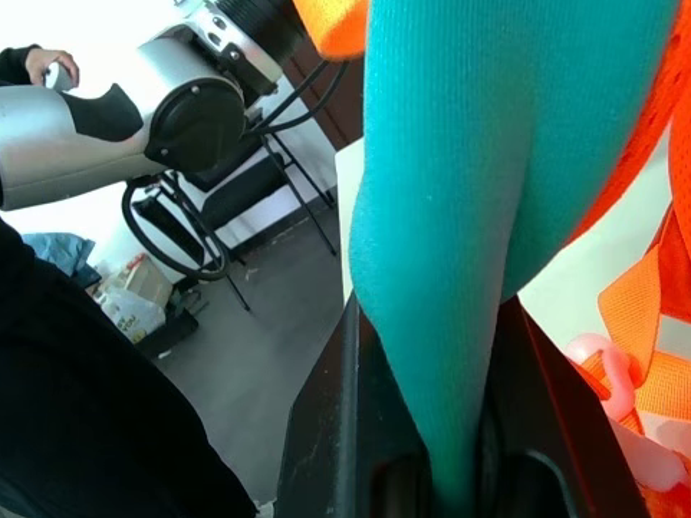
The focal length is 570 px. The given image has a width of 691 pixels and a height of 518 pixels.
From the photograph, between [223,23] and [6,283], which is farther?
[6,283]

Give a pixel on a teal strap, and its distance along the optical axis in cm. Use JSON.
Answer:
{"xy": [502, 168], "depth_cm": 5.6}

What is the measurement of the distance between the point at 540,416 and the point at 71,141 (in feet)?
0.988

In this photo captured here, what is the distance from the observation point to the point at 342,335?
0.070 meters

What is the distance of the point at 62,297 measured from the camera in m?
0.895

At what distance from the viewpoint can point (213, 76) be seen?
32.3 centimetres

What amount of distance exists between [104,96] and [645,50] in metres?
0.310

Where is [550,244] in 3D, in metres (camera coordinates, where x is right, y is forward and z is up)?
(0.023, 0.063, 0.002)

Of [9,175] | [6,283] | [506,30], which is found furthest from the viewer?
[6,283]

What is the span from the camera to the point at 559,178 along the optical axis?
0.060 m

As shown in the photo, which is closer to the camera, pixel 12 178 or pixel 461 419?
pixel 461 419

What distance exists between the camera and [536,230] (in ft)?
0.203

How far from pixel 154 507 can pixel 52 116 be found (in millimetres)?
783

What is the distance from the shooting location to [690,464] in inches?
7.28

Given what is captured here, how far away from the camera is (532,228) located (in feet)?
0.203

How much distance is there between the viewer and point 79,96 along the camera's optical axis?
31.2 cm

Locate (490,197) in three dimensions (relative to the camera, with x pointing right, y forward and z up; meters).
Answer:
(0.015, 0.056, 0.006)
